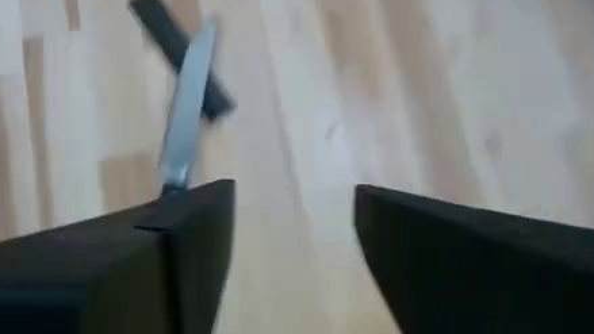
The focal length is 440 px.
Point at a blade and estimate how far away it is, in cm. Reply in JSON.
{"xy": [186, 110], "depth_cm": 31.5}
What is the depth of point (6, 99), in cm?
31.4
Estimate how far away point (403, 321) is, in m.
0.08
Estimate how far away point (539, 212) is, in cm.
30.5
